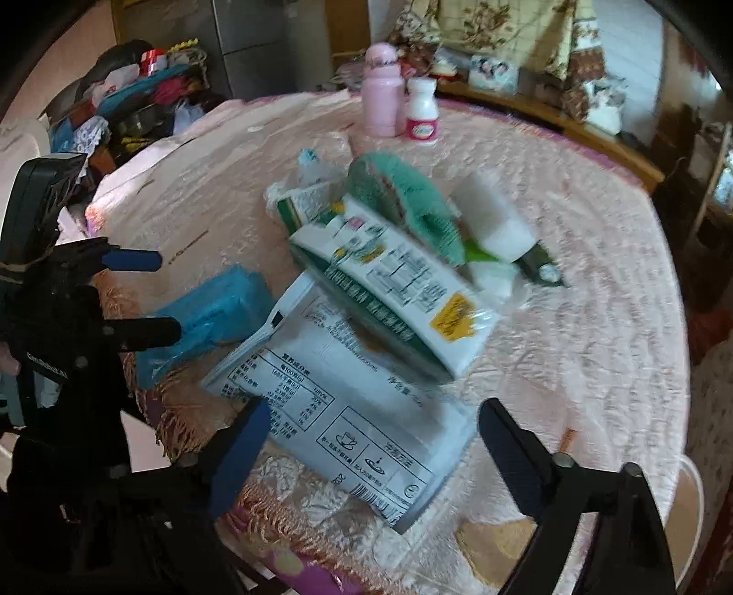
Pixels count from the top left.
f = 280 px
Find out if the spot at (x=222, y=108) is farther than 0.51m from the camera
yes
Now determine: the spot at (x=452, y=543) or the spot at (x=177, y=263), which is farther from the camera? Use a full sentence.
Comparing the spot at (x=452, y=543) with the spot at (x=177, y=263), the object at greater depth is the spot at (x=177, y=263).
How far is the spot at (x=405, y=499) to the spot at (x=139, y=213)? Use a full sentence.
The distance separating the spot at (x=405, y=499) and the spot at (x=139, y=213) is roughly 0.543m.
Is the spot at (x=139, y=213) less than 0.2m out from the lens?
no
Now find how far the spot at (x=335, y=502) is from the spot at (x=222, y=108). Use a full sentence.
Between the spot at (x=222, y=108) and the spot at (x=335, y=502), the distance is 1.214m.
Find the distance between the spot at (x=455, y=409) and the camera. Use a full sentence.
The camera sees the spot at (x=455, y=409) at a depth of 0.134m.
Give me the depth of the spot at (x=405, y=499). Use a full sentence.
The picture puts the spot at (x=405, y=499) at a depth of 0.108m.
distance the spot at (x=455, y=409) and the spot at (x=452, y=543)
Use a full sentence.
In the real scene, the spot at (x=455, y=409) and the spot at (x=452, y=543) are separated by 0.075m, point to point.
